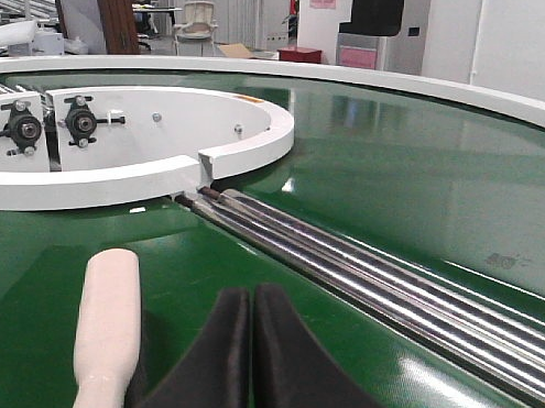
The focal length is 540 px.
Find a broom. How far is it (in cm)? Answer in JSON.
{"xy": [106, 322], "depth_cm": 32.6}
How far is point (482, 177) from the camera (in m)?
0.779
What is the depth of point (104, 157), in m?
1.157
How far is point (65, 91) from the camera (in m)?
1.107
